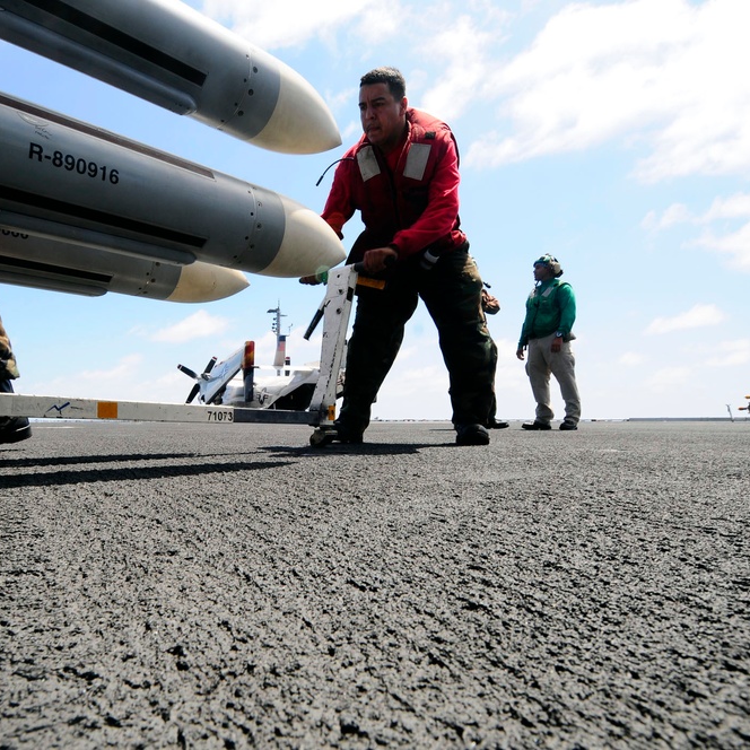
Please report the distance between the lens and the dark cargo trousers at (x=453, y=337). Approximately 299.8 cm
